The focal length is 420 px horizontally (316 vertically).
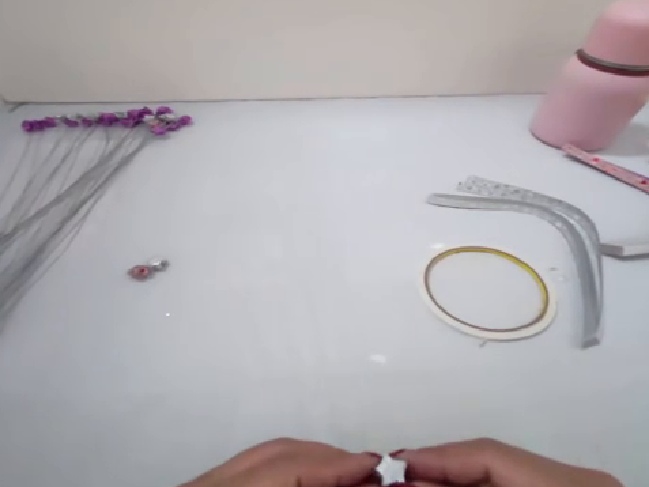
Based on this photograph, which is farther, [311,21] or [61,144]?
[311,21]

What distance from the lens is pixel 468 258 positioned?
32.1cm

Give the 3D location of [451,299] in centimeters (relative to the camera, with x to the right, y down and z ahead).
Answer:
(8.5, 4.7, 30.0)

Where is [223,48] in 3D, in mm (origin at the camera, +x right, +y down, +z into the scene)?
(-129, -330, 486)

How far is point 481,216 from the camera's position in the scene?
0.34m

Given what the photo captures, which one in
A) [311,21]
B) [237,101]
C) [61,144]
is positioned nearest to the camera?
[61,144]

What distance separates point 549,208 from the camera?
1.149ft

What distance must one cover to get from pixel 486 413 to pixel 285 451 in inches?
4.89

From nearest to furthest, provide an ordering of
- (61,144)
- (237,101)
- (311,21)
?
(61,144)
(237,101)
(311,21)

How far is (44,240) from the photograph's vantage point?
0.33 metres

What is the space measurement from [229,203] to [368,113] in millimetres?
212

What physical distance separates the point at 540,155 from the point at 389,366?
0.952ft

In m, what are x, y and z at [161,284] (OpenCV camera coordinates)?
(-0.115, 0.036, 0.311)

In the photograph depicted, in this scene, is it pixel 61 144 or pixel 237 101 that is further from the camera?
pixel 237 101

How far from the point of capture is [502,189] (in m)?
0.36

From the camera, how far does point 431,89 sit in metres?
0.47

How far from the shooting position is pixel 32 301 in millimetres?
302

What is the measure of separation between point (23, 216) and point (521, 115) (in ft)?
1.63

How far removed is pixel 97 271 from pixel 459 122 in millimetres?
382

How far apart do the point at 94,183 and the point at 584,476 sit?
0.40 meters

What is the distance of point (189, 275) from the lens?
0.32 meters

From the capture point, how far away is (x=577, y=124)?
37.1 cm
